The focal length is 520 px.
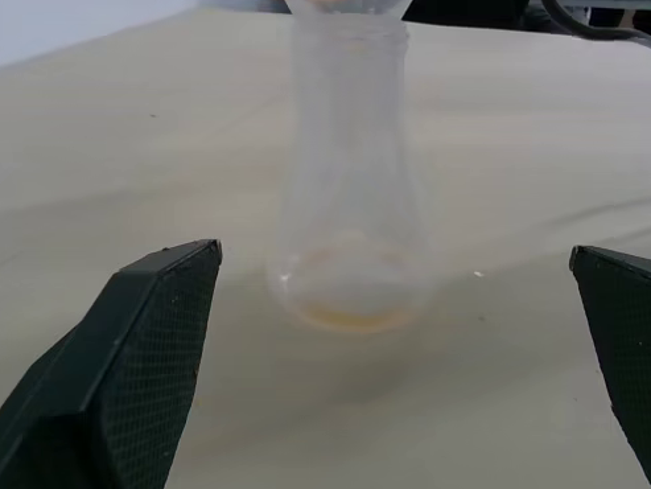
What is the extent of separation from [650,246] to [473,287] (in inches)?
4.70

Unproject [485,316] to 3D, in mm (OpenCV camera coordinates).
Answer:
(72, 33, 232)

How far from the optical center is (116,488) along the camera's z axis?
0.212ft

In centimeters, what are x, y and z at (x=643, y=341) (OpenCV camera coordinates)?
(4.8, 1.5, 7.6)

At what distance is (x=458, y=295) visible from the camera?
0.245 meters

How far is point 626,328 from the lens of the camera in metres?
0.080

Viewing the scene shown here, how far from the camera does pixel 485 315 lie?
233mm

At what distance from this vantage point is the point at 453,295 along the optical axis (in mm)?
246

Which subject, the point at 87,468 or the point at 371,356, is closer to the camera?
the point at 87,468

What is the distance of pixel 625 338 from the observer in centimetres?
8.1

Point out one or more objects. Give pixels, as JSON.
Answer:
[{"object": "bottle", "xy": [346, 192]}]

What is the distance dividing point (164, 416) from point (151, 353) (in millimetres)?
11

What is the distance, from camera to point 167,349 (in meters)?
0.077

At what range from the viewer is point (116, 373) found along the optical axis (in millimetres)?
63

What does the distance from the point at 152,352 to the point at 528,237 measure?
0.260 meters

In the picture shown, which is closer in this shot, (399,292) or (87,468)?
(87,468)

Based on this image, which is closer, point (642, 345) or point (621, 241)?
point (642, 345)

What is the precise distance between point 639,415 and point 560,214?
0.851 ft
